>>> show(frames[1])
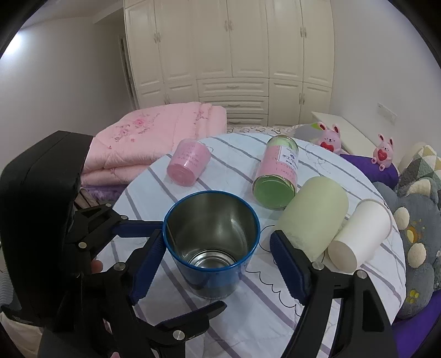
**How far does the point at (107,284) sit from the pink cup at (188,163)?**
23.6 cm.

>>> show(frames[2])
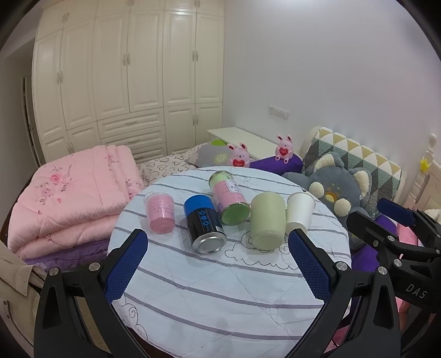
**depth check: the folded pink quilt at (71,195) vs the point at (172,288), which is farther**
The folded pink quilt at (71,195).

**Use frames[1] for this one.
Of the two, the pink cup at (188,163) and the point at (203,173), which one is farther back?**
The point at (203,173).

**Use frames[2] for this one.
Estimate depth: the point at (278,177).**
54.8 cm.

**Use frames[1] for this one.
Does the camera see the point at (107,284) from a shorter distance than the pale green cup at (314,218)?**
Yes.

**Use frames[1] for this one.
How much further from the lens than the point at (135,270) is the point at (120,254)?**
13.1 cm.

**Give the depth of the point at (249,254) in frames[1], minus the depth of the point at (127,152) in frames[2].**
-118.0 cm.

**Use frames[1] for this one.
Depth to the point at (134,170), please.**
81.0 cm.

